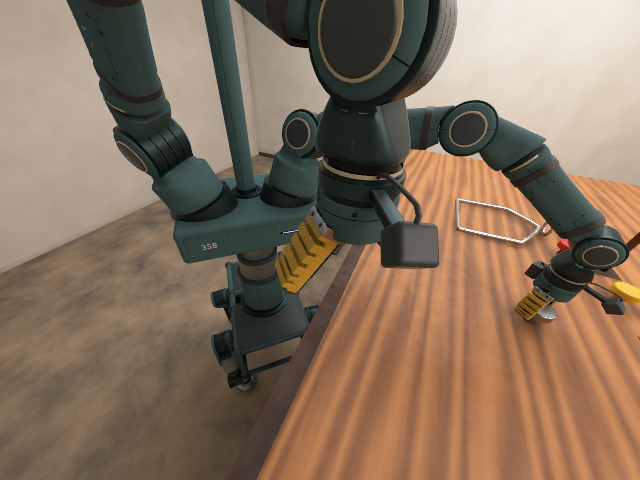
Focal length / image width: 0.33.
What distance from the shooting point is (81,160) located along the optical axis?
1.88 metres

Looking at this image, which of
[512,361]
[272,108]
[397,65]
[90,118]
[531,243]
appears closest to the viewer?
[397,65]

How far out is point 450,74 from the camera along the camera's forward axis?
237.5 cm

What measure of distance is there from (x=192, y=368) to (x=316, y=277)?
932mm

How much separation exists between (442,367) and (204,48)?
3.49m

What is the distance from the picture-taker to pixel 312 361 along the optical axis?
1.581ft

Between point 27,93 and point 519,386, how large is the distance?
2879mm

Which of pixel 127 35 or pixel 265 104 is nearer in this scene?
pixel 127 35

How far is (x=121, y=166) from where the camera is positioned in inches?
84.58

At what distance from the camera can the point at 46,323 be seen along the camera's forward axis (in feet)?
4.53

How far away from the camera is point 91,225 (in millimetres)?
2068

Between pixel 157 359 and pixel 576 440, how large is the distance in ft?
5.24

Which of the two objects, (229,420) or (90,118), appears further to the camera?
(90,118)

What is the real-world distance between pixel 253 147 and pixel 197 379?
340.5 cm

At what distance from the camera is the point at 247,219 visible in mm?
590

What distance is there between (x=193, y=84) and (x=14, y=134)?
5.127ft

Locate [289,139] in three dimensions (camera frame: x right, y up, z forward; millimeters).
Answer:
(-77, 255, 587)

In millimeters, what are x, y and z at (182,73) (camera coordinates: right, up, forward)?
(-1431, 1733, 2407)

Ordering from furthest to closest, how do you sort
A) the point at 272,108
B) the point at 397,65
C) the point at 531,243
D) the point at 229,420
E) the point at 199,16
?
the point at 272,108, the point at 199,16, the point at 229,420, the point at 531,243, the point at 397,65

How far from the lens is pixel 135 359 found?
4.080 feet

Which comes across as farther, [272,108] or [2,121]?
[272,108]

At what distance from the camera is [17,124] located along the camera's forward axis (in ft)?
5.05

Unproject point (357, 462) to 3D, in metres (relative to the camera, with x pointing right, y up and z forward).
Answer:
(0.059, -0.350, 0.364)
